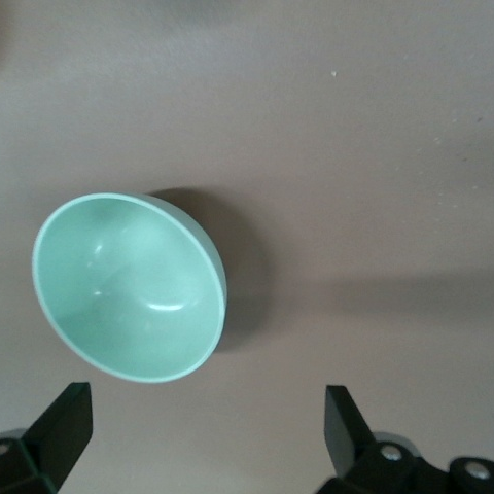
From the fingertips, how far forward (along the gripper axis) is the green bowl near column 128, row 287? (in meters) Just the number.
0.156

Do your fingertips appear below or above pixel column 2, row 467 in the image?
above

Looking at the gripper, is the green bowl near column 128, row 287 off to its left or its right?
left

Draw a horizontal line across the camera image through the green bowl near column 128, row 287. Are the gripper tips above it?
no

